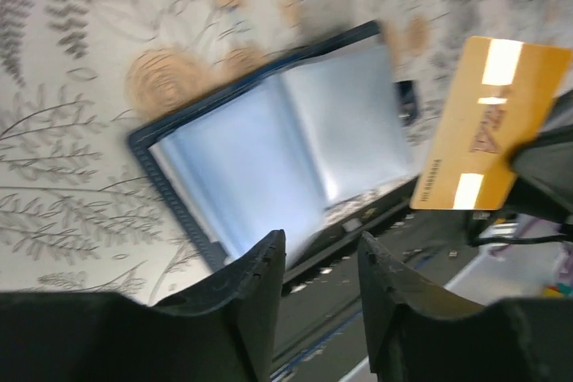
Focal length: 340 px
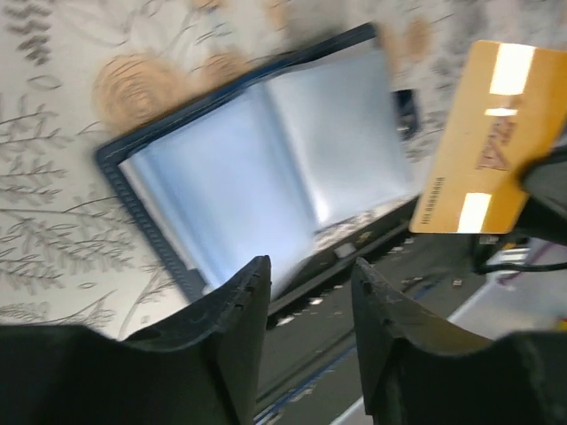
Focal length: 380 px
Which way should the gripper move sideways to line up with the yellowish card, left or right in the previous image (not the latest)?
right
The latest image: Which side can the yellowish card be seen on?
right
